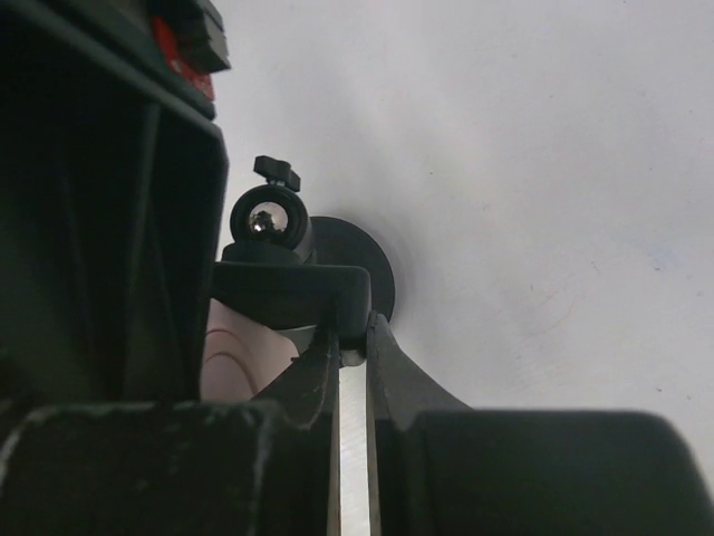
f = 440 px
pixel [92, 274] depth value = 61 millimeters.
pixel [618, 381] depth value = 279 millimeters.
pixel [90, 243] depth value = 61 millimeters.
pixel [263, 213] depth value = 149 millimeters.
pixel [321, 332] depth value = 126 millimeters.
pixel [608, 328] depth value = 286 millimeters.
